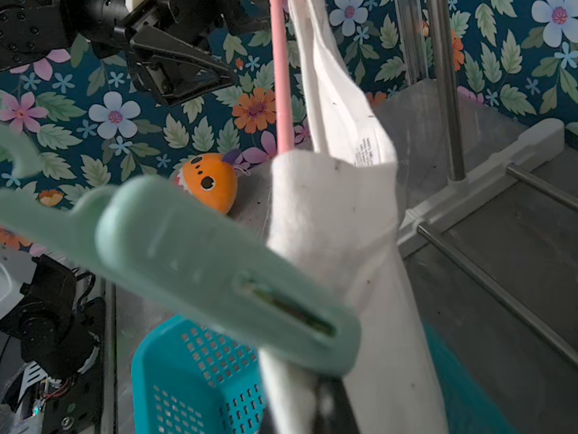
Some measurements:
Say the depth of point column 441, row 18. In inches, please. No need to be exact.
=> 17 in
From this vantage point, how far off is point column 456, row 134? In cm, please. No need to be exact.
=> 51 cm
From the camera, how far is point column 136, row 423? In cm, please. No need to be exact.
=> 41 cm
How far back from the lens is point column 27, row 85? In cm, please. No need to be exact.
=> 71 cm
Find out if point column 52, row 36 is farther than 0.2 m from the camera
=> Yes
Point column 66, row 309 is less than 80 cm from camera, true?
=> Yes
